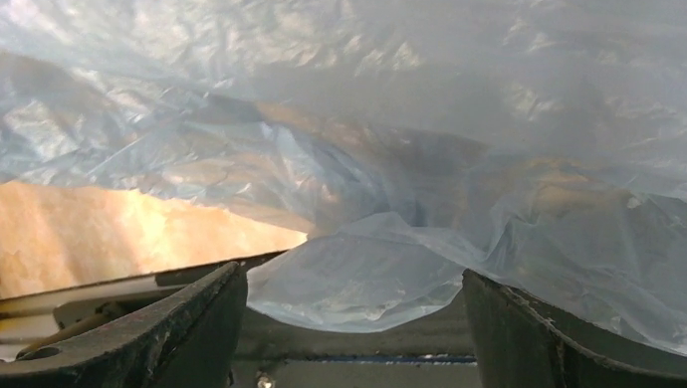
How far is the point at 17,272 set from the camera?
41.2cm

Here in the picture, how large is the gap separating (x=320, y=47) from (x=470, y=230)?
0.326ft

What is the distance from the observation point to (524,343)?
0.093 meters

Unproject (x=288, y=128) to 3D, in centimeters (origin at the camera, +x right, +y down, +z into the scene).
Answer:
(-2.5, -3.0, 20.3)

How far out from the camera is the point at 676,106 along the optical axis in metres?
0.132

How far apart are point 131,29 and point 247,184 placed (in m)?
0.098

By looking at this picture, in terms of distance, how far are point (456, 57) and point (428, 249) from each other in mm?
75

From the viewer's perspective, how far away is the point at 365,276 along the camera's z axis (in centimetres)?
17.6

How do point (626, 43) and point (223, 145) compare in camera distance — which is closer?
point (626, 43)

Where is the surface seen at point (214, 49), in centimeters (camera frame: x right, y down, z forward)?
(-6.0, -6.8, 20.7)

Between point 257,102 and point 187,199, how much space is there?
0.259 feet

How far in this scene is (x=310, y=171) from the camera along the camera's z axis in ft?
0.658

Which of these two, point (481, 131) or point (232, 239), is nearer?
point (481, 131)

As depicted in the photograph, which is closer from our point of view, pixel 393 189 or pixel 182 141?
pixel 393 189

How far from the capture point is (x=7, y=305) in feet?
1.468

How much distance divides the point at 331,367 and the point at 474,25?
181 mm

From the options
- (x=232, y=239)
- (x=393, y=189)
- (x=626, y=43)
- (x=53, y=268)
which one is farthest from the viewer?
(x=53, y=268)

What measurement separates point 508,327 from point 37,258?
417 mm

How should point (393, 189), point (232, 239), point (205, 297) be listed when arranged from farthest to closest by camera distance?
point (232, 239) > point (393, 189) > point (205, 297)

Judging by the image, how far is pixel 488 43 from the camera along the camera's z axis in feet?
0.515

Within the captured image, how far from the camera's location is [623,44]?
13.7cm

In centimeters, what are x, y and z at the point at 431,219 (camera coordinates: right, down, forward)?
(3.7, 1.1, 17.8)

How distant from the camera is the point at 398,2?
0.168 metres
